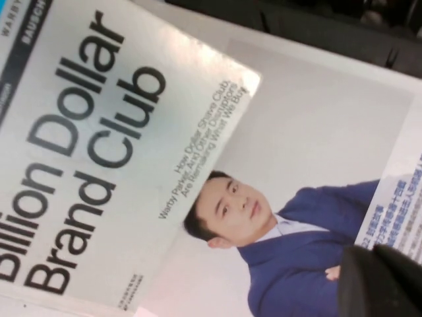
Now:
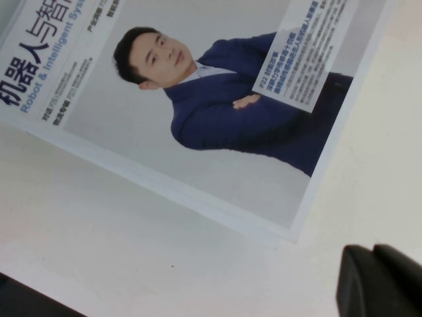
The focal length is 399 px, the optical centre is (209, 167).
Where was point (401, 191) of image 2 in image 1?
out of view
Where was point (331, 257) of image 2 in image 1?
out of view
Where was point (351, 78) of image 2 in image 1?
out of view
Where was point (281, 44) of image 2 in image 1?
[386, 196]
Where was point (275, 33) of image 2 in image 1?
[378, 181]
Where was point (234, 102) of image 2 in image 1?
[327, 271]
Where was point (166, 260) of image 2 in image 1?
out of view
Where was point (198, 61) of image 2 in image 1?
[278, 213]
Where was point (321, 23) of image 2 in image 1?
out of view
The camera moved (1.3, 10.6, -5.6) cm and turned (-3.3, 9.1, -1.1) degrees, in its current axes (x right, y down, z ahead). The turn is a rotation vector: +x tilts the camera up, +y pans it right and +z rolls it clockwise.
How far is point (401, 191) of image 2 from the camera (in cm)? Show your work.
Match in image 1: out of view, so can't triangulate
Estimated depth ≈ 35.1 cm
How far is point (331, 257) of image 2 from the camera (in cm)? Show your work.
Match in image 1: out of view, so can't triangulate
Estimated depth ≈ 34.8 cm
